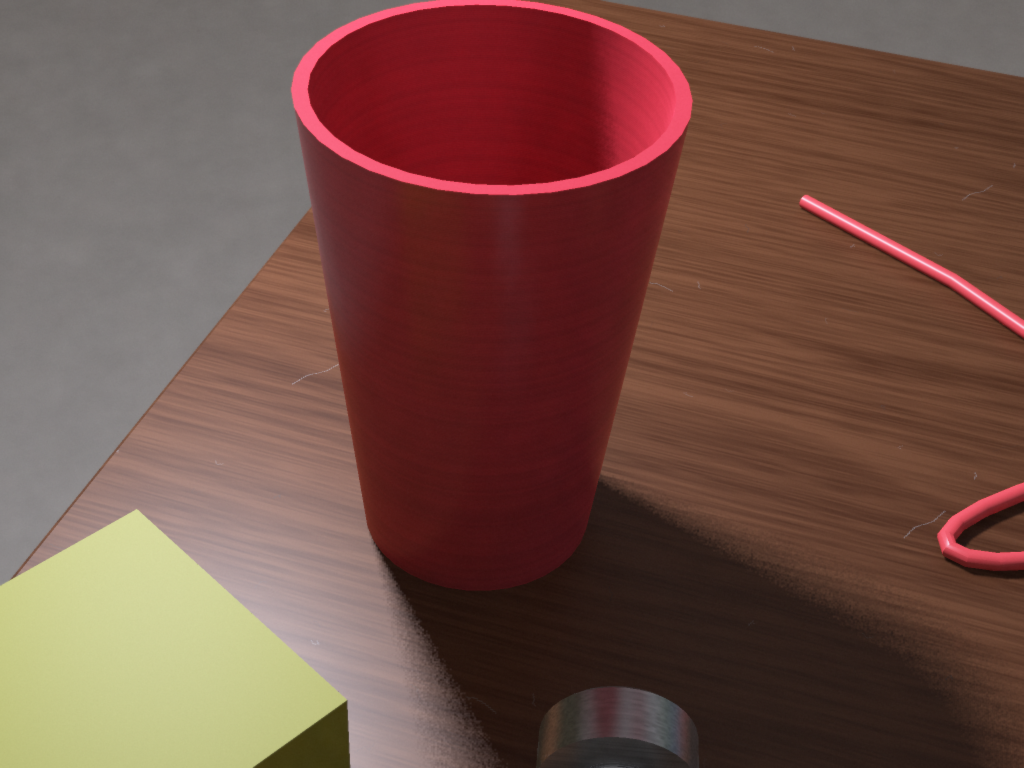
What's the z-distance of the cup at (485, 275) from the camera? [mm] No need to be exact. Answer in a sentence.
I'd estimate 264 millimeters.
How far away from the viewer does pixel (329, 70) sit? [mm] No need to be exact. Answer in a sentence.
It's about 291 millimeters away.
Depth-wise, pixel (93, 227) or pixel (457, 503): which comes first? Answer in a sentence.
Pixel (457, 503) is closest.
